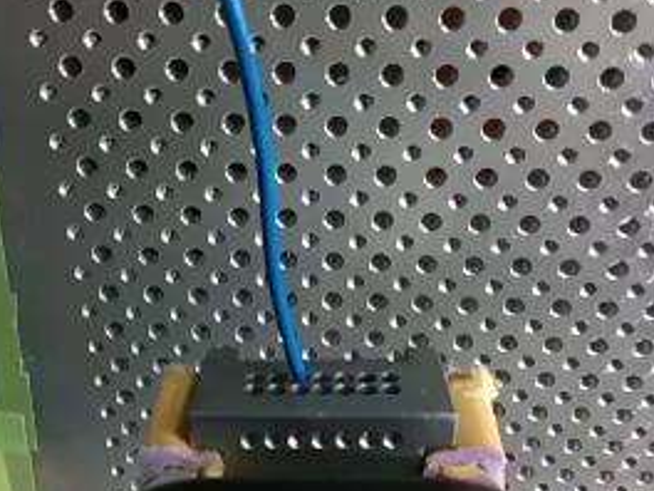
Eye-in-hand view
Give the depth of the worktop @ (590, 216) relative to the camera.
From the lens, the worktop @ (590, 216) is about 31.8 cm away.
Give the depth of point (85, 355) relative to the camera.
From the lens, point (85, 355) is about 35.7 cm away.
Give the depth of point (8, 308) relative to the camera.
From the lens, point (8, 308) is about 34.5 cm away.
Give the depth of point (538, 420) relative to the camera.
From the lens, point (538, 420) is about 36.9 cm away.
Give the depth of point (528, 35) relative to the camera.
From the lens, point (528, 35) is about 28.3 cm away.
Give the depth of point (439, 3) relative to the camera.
From the lens, point (439, 3) is about 27.8 cm away.
